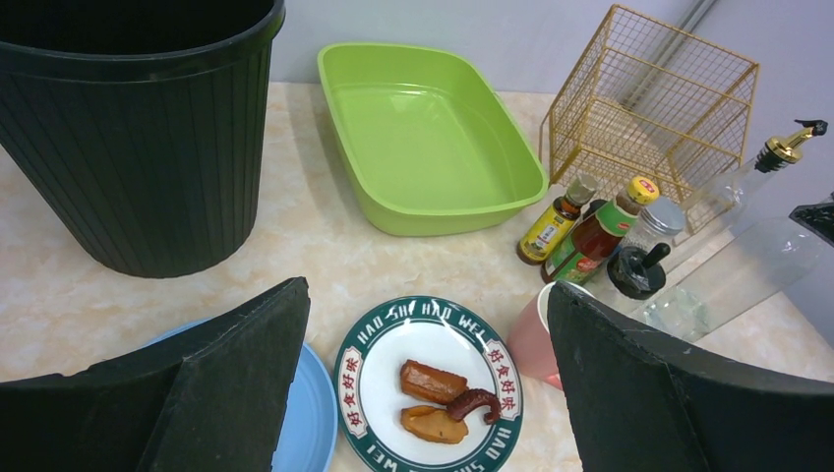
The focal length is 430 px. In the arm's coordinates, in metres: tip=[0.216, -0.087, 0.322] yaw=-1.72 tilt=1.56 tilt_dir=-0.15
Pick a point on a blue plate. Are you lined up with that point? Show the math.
Blue plate: at (305, 447)
Where the gripper would land if lowered vertically: (334, 471)
Error right in the image ≈ -0.030 m
Error up in the image ≈ 0.015 m
Image right, in the arm's axes = (cos(yaw), sin(yaw)) = (cos(-1.72), sin(-1.72)) = (-0.149, -0.989)
Image up, in the arm's axes = (-sin(yaw), cos(yaw)) = (0.989, -0.149)
Move = error right * image right + error up * image up = -0.030 * (-0.149, -0.989) + 0.015 * (0.989, -0.149) = (0.019, 0.027) m
New position = tip + move = (0.216, -0.087) + (0.019, 0.027) = (0.235, -0.060) m
Length of the move = sqrt(0.019^2 + 0.027^2) = 0.033 m
Lined up (within 0.02 m)? 0.033 >= 0.02, so no
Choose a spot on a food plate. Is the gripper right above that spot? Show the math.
Food plate: at (424, 329)
Where the gripper would land if lowered vertically: (334, 471)
Error right in the image ≈ 0.080 m
Error up in the image ≈ 0.146 m
Image right, in the arm's axes = (cos(yaw), sin(yaw)) = (cos(-1.72), sin(-1.72)) = (-0.149, -0.989)
Image up, in the arm's axes = (-sin(yaw), cos(yaw)) = (0.989, -0.149)
Move = error right * image right + error up * image up = 0.080 * (-0.149, -0.989) + 0.146 * (0.989, -0.149) = (0.132, -0.101) m
New position = tip + move = (0.216, -0.087) + (0.132, -0.101) = (0.348, -0.188) m
Length of the move = sqrt(0.132^2 + (-0.101)^2) = 0.166 m
Lined up (within 0.02 m)? 0.166 >= 0.02, so no
